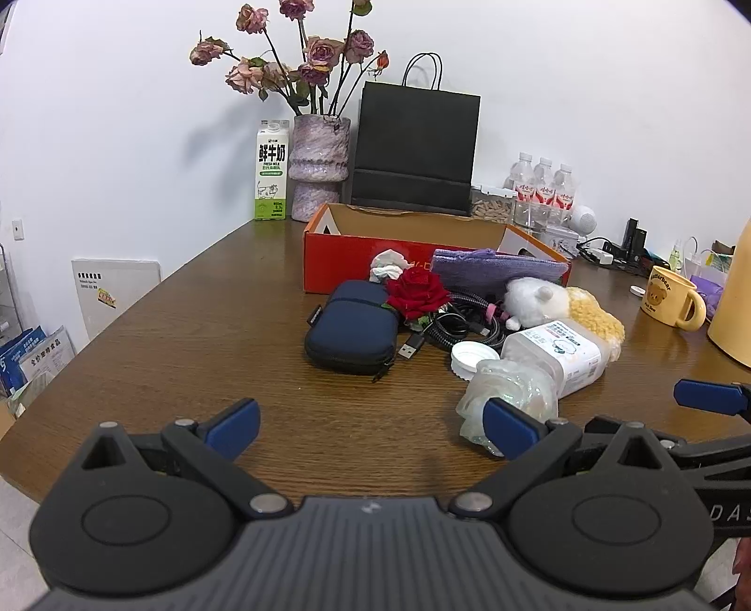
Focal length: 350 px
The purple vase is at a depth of 0.684 m.
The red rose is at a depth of 0.320 m.
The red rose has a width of 0.052 m.
